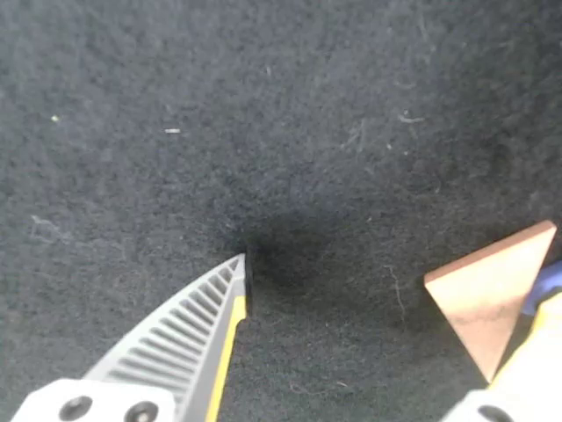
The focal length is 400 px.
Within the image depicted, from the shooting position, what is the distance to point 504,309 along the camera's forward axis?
12.0cm

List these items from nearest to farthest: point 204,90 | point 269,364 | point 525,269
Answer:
point 204,90, point 525,269, point 269,364

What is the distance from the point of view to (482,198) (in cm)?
10.4

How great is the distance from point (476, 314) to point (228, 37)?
0.105 m

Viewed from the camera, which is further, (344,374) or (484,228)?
(344,374)

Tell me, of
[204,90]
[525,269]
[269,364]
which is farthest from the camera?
[269,364]

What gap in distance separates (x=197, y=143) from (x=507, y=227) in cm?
8.5

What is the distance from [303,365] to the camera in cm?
14.2

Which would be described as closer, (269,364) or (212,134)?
(212,134)

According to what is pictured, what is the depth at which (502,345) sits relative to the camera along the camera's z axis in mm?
128

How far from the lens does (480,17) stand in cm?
8.1

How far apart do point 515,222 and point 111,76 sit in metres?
0.107

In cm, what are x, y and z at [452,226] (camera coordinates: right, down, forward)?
(4.9, 0.6, 10.8)

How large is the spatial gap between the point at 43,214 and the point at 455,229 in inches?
4.42

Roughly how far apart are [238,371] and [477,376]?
0.281 ft

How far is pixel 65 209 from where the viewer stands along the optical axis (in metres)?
0.108

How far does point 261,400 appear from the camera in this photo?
154mm

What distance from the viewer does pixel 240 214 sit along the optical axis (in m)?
0.108

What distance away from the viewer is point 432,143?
9.6 centimetres

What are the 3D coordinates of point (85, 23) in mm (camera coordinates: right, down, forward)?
(-39, -38, 83)

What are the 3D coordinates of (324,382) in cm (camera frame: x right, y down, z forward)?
(2.0, 6.5, 14.8)

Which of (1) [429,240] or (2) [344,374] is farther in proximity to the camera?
(2) [344,374]

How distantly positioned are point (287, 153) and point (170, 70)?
0.032 m
